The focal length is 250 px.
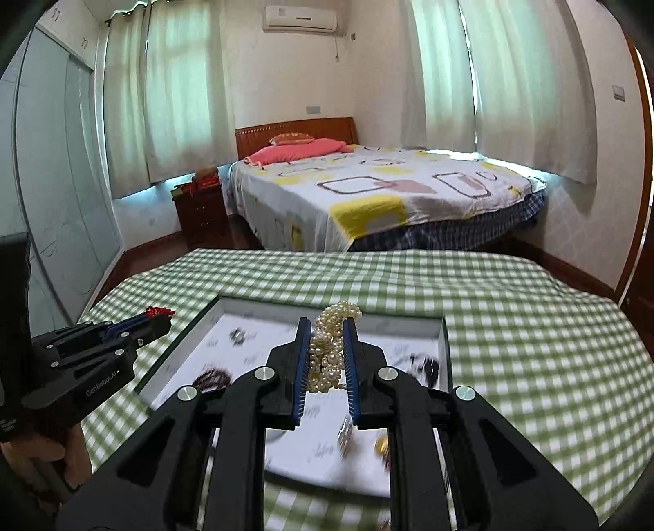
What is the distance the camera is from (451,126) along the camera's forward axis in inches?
58.25

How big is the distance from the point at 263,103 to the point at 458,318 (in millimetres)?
2709

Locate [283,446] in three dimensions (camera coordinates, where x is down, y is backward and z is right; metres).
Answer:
(0.174, -0.192, -0.042)

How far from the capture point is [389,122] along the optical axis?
2.165 m

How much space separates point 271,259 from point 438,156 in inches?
59.58

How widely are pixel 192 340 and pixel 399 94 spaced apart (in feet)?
8.127

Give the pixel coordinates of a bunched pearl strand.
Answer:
(327,351)

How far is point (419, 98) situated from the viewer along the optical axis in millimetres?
1621

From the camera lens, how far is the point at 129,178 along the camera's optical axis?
173.3 cm

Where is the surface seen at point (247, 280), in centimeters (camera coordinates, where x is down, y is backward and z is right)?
(3.2, -47.1, -15.5)

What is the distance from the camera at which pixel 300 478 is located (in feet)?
0.525

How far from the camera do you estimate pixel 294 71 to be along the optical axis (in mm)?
2170

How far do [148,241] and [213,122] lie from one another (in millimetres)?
1377

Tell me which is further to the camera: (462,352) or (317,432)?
(462,352)

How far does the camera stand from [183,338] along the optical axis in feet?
0.971

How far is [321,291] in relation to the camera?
41.4 centimetres

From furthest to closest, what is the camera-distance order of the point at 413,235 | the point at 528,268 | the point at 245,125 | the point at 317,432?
the point at 245,125
the point at 413,235
the point at 528,268
the point at 317,432

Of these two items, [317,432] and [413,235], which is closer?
[317,432]
